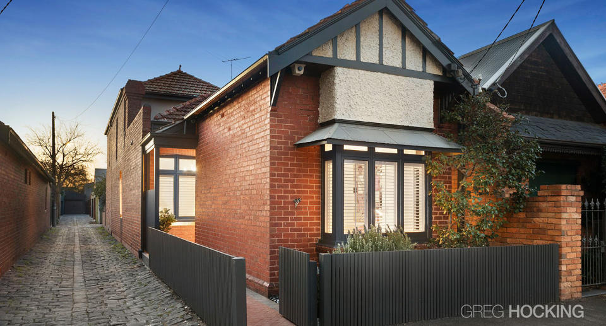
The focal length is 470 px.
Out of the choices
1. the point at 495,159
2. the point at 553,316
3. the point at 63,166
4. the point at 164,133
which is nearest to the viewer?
the point at 553,316

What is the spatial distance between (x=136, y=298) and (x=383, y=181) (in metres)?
5.19

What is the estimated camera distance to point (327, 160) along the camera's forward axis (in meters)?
8.38

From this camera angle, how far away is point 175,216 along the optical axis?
15664 millimetres

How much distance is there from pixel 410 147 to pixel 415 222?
1632mm

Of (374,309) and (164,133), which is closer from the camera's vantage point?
(374,309)

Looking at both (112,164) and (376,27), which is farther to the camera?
(112,164)

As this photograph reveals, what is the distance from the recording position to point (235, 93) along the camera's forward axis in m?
9.93

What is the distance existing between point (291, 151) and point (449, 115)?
3352mm

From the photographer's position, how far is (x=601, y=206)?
1277cm

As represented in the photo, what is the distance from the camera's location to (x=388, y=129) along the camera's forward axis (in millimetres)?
8555

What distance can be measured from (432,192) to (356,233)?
7.89 ft

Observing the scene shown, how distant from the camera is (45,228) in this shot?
26234 millimetres

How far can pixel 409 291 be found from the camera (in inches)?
250

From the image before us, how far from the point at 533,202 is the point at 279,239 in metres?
4.57

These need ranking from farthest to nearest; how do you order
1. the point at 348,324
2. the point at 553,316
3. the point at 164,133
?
the point at 164,133 > the point at 553,316 > the point at 348,324

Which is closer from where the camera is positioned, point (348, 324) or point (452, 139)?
point (348, 324)

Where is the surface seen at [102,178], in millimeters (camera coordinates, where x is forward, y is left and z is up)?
(43000, 18376, -1447)

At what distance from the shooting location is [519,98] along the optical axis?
12.0m

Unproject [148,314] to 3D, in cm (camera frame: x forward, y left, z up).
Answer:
(775, 256, -250)

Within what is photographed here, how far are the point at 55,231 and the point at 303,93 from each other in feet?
88.1

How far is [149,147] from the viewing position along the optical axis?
43.5ft

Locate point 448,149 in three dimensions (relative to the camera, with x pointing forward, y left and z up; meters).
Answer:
(8.48, -2.63, 0.25)
